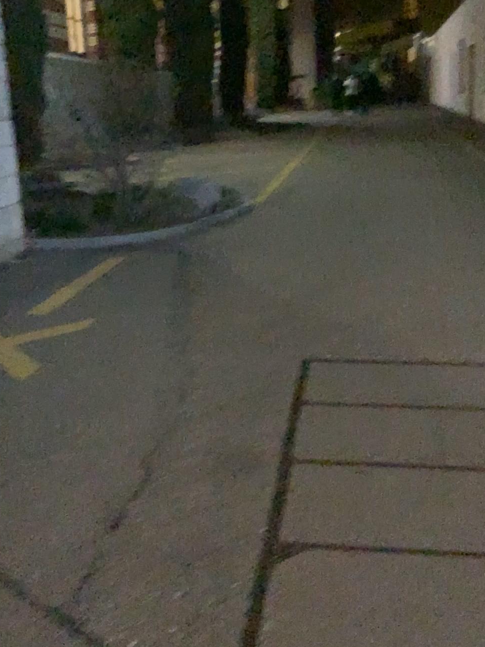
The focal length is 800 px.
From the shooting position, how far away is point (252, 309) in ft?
15.9

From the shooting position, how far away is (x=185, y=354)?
421 centimetres

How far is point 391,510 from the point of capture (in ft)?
8.85

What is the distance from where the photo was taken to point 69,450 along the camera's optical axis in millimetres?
3173

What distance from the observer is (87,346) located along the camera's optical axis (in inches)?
172

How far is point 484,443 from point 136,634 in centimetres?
157

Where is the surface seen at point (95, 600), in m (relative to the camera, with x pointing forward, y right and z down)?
(2.28, -0.41, 0.77)

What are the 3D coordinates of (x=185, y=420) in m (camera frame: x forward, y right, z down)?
(3.42, -0.24, 0.41)

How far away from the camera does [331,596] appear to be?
89.4 inches

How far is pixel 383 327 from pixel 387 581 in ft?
7.34

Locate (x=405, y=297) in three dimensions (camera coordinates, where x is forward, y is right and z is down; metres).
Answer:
(4.89, 1.01, -0.16)

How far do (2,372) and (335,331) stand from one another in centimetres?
176

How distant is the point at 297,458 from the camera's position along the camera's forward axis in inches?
120

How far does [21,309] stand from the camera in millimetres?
5013

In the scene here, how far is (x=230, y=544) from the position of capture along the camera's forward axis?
253cm
